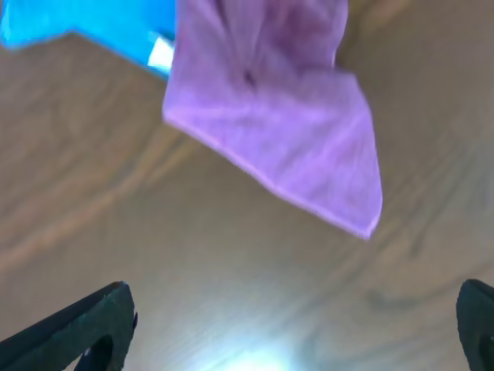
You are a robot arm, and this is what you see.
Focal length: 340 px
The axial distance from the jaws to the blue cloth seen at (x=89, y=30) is 222 mm.
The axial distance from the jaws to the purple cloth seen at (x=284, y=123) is 197 mm.
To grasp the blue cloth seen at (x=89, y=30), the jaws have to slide left.
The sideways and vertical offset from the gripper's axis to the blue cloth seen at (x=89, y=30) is 165 mm to the left and 73 mm up.
